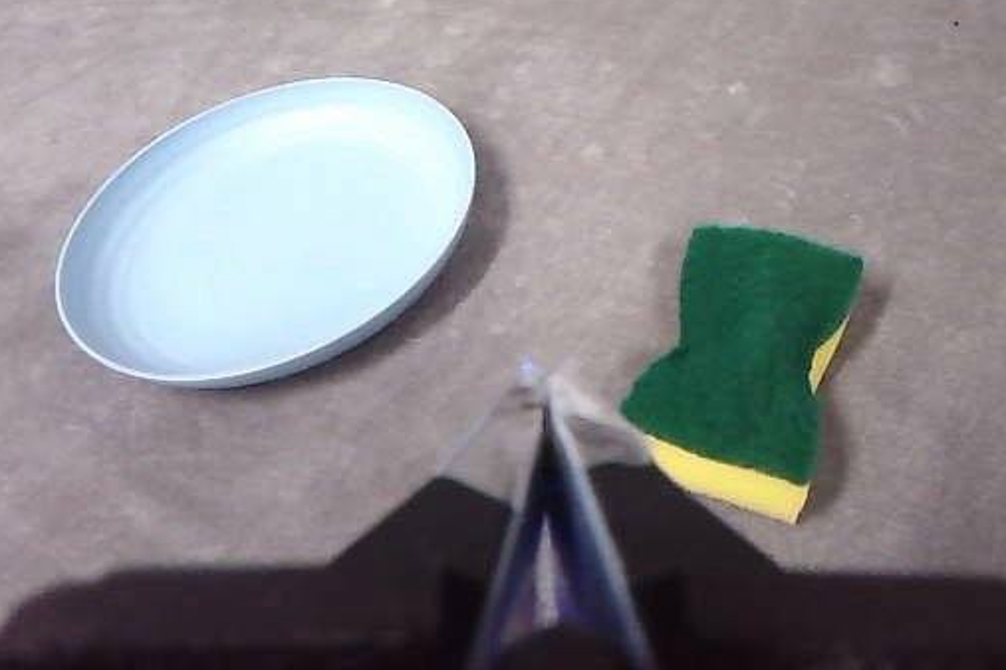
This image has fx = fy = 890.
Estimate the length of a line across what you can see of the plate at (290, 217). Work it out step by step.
Actual size ≈ 19.9 cm
Opposite edges: (69, 334), (466, 135)
Apparent size = √((466 - 69)² + (334 - 135)²) = 444 px
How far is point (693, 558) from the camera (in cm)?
8.1
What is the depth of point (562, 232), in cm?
42.2
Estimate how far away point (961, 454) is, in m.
0.313
